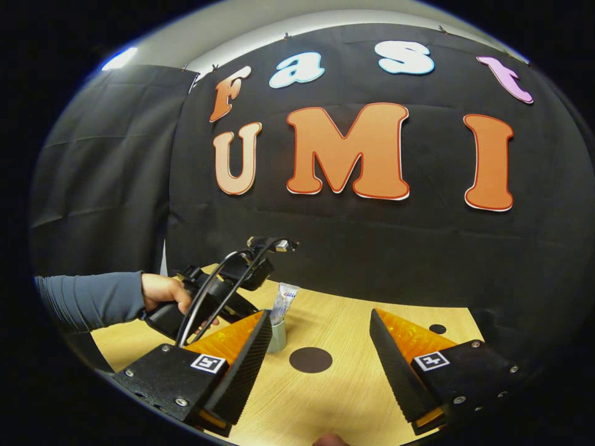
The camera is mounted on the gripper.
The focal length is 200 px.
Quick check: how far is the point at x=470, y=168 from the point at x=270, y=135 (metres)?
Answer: The distance is about 0.618m.
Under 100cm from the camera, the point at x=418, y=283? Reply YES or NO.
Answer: YES
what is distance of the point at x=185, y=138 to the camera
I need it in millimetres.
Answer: Roughly 827mm from the viewpoint.
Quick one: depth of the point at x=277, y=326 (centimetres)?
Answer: Depth: 35.7cm.
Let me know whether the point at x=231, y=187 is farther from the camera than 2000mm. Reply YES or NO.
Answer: NO
